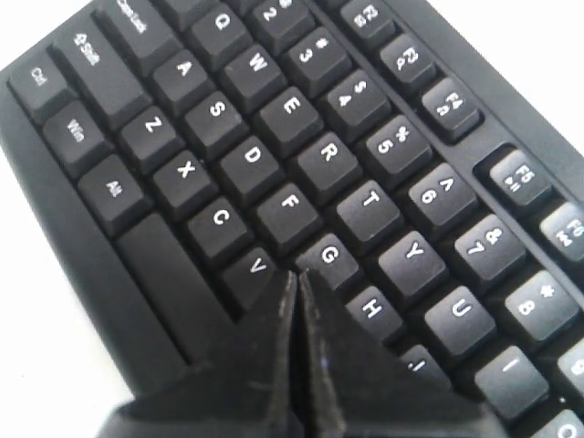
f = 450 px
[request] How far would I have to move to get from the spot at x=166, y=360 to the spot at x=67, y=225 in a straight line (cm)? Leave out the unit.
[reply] 5.5
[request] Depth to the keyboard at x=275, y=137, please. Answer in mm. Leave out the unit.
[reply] 139
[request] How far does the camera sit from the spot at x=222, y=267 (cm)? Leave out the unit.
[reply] 13.4
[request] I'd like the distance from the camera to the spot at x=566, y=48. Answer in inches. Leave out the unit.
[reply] 6.2
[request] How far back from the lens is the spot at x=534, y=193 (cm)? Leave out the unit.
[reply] 12.6
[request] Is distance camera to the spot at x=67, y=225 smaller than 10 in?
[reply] Yes.
